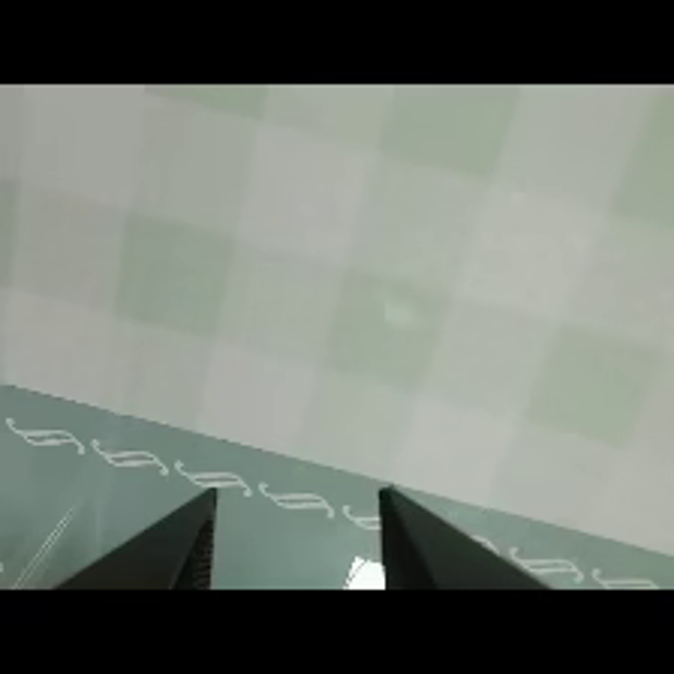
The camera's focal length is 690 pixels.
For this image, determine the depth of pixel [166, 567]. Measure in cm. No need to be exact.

around 14 cm

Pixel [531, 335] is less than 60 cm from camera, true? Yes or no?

yes

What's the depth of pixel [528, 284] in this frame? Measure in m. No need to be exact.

around 0.24 m

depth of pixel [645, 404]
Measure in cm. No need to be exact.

around 26 cm

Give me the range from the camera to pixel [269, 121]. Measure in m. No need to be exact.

around 0.23 m

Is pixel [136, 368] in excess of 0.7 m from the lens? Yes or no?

no

